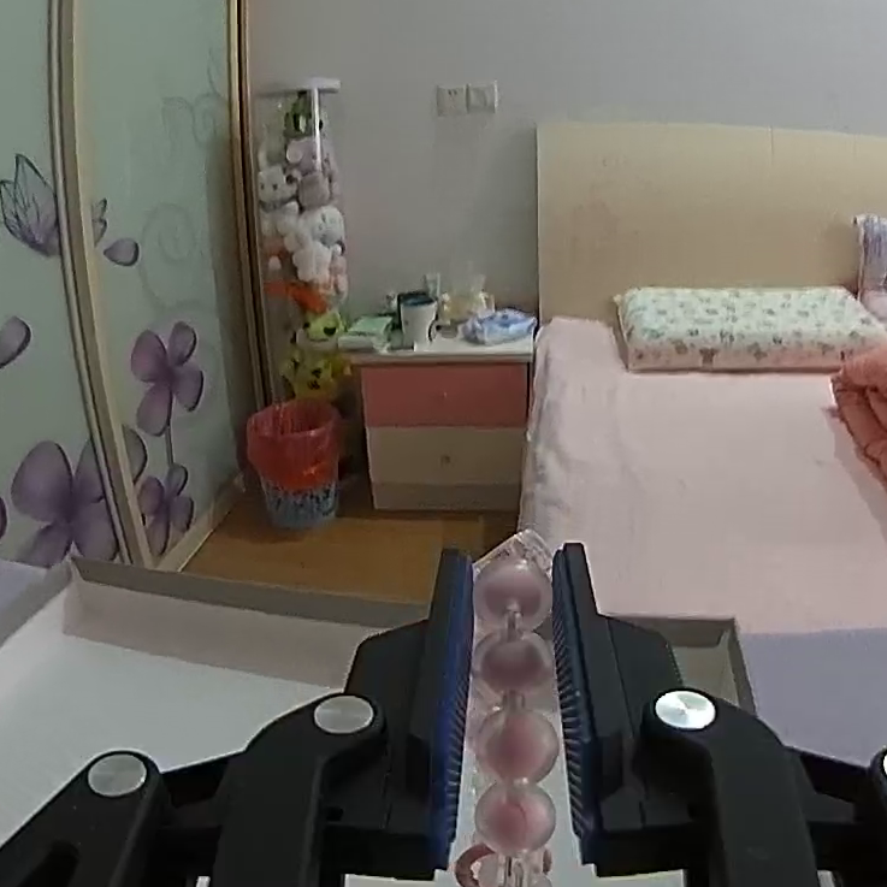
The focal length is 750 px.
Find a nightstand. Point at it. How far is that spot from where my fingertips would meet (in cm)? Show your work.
Where the fingertips would meet: at (519, 586), depth ~ 12.9 cm
Nightstand: at (443, 412), depth ~ 190.8 cm
Forward = object depth - fingertip depth = 190.8 - 12.9 = 177.9 cm
Right of the fingertips ~ -18.1 cm
Down from the fingertips ~ 4.1 cm
Straight-line distance = sqrt(forward**2 + right**2 + down**2) = sqrt(177.9**2 + (-18.1)**2 + 4.1**2) = 178.9 cm
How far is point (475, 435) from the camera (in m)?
1.914
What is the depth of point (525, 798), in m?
0.105
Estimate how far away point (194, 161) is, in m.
1.800
